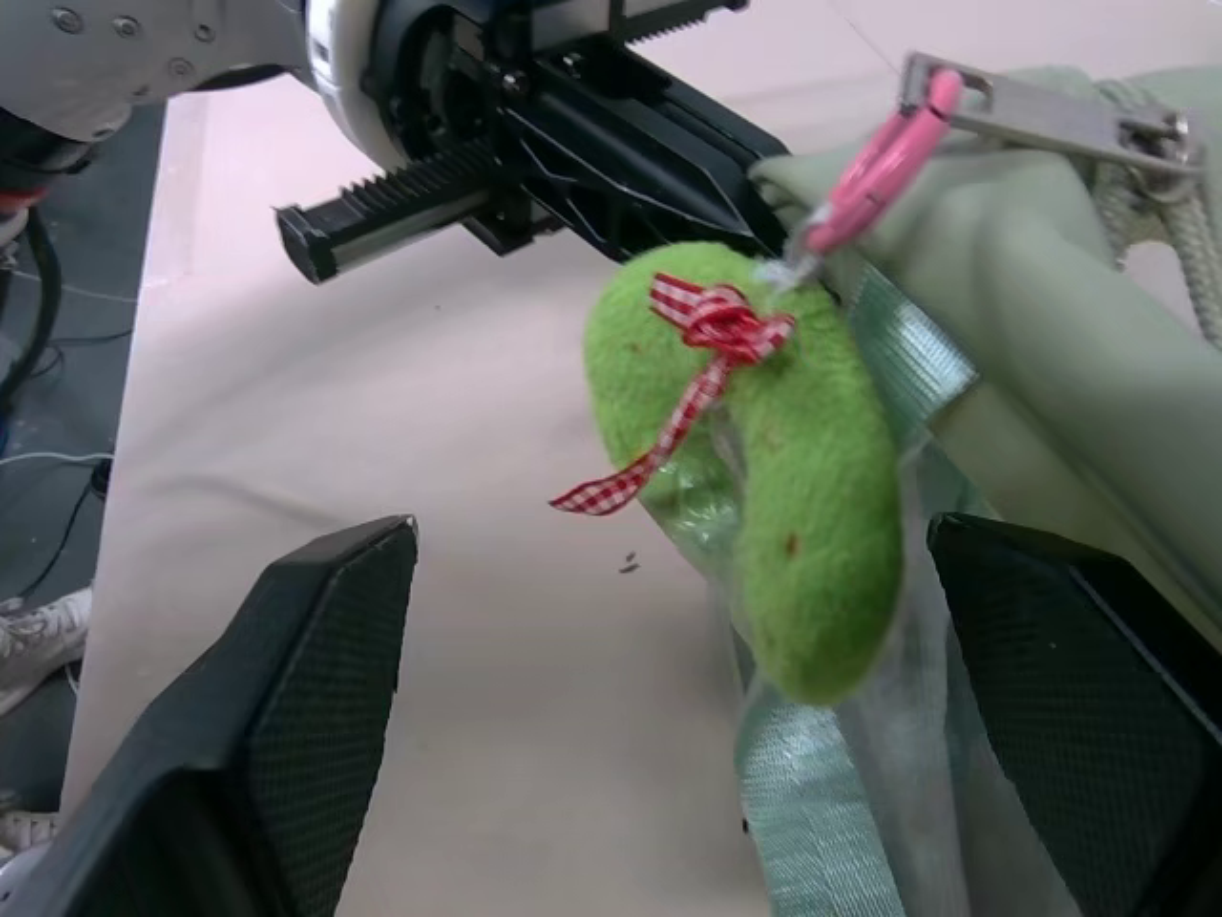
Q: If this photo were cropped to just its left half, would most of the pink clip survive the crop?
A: no
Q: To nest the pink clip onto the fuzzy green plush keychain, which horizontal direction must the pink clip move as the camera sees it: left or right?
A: left
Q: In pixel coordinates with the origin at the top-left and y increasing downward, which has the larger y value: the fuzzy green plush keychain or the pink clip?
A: the fuzzy green plush keychain
